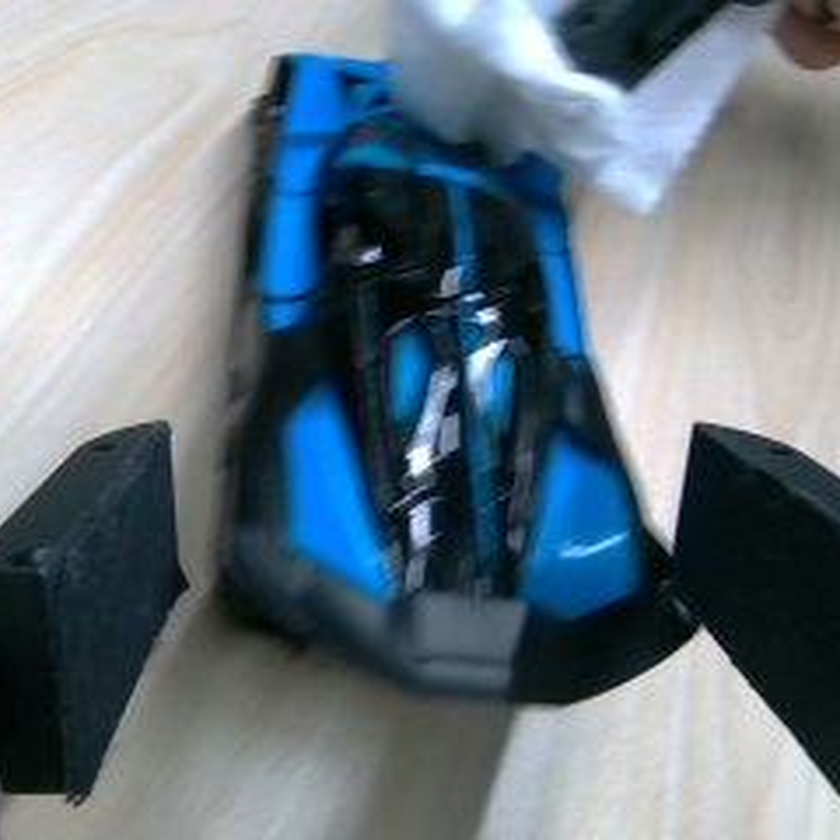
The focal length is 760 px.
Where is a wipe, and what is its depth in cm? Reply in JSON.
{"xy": [491, 85], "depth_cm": 13.4}
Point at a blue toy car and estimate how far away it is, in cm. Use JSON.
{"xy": [439, 547], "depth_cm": 10.5}
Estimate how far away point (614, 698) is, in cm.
13.0
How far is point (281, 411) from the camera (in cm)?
11.0
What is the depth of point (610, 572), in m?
0.11
